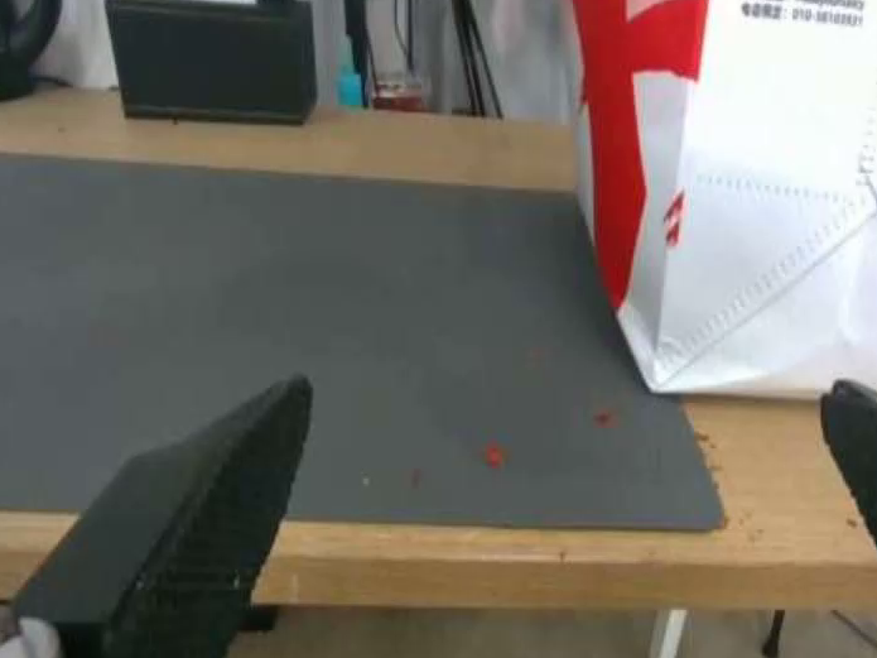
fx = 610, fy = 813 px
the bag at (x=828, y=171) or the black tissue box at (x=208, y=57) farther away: black tissue box
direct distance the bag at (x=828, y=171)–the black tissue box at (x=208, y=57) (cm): 66.9
